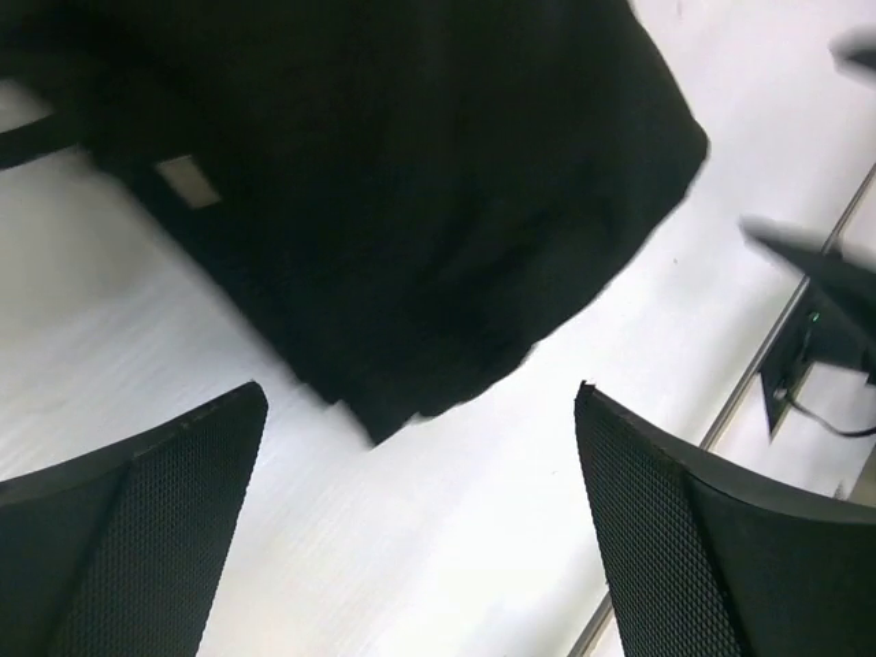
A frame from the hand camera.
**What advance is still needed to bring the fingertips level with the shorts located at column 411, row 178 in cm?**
8.0cm.

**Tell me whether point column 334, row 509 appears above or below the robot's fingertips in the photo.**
Below.

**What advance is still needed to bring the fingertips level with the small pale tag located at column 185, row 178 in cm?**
6.1cm.

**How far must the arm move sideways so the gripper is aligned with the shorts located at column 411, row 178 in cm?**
0.4cm left.

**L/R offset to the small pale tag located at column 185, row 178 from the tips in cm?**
7.4cm left.

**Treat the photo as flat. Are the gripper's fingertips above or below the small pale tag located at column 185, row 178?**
Below.

